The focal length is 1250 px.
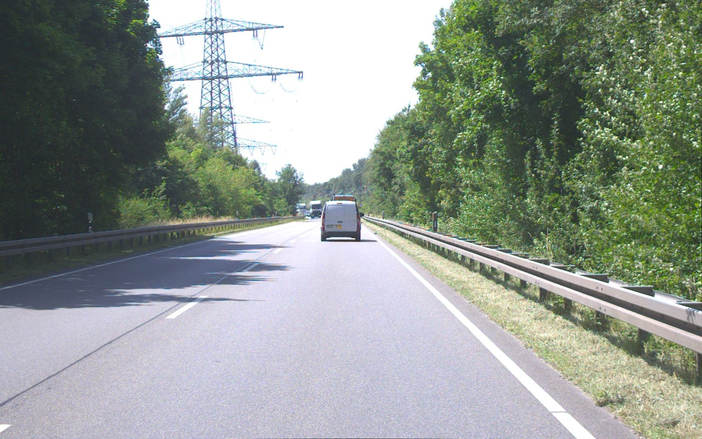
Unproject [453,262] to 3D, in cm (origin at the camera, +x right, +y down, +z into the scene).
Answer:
(255, 115, 3038)

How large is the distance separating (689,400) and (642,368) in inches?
67.6

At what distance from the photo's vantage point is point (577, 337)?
43.2 ft

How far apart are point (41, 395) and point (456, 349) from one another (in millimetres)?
4819

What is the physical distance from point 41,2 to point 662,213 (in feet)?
59.5

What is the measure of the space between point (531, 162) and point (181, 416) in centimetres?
3250

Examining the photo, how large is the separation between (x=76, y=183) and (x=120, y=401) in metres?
39.0

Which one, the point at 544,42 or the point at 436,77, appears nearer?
the point at 544,42

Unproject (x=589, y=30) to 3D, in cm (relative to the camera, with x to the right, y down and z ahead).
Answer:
(576, -439, 2995)

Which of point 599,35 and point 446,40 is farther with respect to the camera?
point 446,40

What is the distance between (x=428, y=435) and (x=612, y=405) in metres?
1.69

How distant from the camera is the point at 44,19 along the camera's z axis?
2874 centimetres

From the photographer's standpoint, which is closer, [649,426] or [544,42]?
[649,426]

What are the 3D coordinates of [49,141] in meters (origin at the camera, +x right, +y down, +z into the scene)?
(-10.11, -2.47, 42.39)

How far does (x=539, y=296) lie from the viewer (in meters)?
18.2

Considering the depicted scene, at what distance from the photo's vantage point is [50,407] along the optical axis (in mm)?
9352

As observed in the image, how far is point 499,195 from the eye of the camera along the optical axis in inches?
1820

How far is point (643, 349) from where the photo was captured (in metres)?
11.7

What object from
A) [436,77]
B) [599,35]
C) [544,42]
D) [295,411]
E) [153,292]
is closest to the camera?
[295,411]

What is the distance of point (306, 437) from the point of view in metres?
8.29

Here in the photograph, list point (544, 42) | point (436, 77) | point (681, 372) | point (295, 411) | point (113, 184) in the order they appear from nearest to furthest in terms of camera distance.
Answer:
point (295, 411), point (681, 372), point (544, 42), point (113, 184), point (436, 77)

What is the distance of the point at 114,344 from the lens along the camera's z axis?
13559 millimetres

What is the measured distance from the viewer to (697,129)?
16.2m
